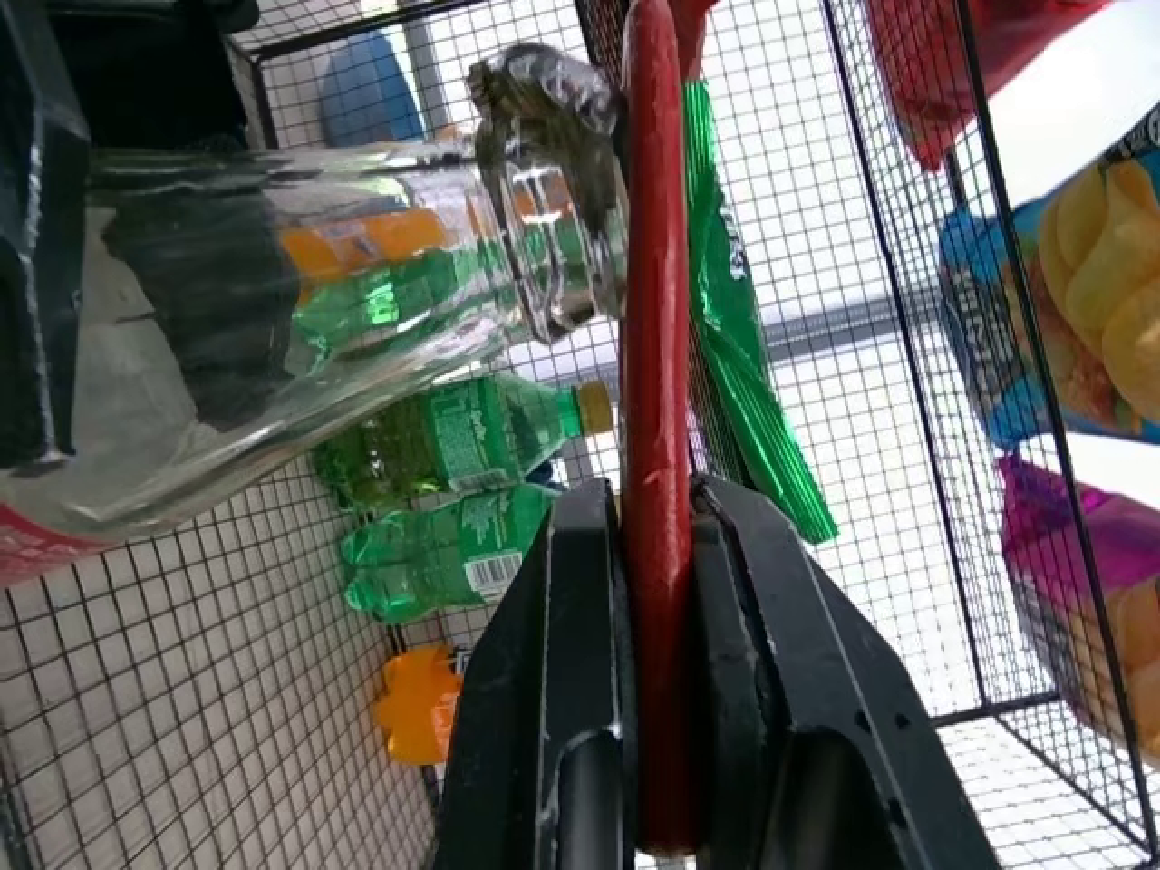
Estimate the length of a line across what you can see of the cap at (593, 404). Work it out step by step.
Actual span ≈ 2.9 cm
Edge pixels: (588, 382), (600, 432)
Span in pixels = √((600 - 588)² + (432 - 382)²) = 51 px
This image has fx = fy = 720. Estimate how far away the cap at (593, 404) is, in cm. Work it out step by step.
Distance = focal length · actual span / span in pixels = 720 · 2.9 / 51 = 40.9 cm
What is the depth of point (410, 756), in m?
0.37
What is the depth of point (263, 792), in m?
0.26
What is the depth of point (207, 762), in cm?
23.4
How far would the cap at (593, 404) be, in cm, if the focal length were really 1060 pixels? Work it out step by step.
Distance = focal length · actual span / span in pixels = 1060 · 2.9 / 51 = 60.3 cm
